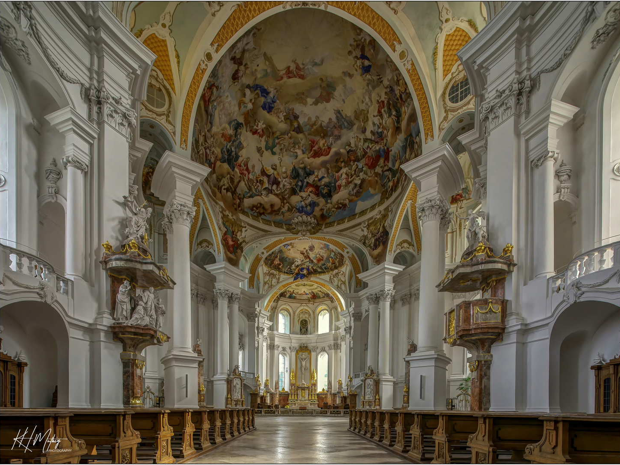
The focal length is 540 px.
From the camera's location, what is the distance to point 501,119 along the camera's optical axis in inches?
474

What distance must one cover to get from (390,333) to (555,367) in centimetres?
1654

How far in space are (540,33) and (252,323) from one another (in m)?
24.5

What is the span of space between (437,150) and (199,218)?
11.1 m

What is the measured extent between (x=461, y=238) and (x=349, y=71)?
8750 mm

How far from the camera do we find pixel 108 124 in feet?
39.5

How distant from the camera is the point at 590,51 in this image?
1022cm

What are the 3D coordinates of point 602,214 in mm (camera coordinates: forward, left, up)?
(10370, -5606, 351)

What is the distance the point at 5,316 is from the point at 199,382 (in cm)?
1058

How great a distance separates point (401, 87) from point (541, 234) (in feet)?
38.0

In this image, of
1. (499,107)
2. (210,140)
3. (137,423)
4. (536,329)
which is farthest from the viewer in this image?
(210,140)

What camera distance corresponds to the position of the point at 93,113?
11.8 m

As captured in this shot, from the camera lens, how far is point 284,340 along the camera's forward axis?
4256cm

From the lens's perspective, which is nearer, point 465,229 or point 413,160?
point 413,160

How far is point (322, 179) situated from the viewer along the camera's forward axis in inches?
1073

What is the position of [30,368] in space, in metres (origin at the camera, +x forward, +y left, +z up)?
(10.38, 5.36, -2.61)

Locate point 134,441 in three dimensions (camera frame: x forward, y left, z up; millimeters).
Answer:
(7248, 2357, -2802)

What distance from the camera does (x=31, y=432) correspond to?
18.2ft

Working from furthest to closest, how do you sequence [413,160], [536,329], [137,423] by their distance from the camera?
[413,160], [536,329], [137,423]

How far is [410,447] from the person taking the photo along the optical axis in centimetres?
1037

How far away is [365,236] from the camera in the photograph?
27232 millimetres

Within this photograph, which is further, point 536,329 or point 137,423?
point 536,329
